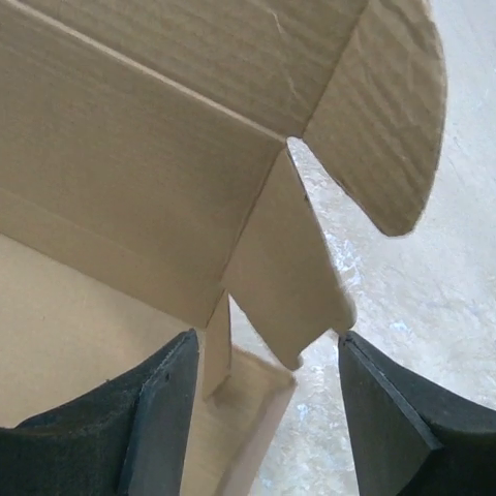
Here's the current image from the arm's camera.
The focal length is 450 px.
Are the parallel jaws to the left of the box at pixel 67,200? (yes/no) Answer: No.
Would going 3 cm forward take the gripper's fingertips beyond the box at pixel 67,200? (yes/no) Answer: No.
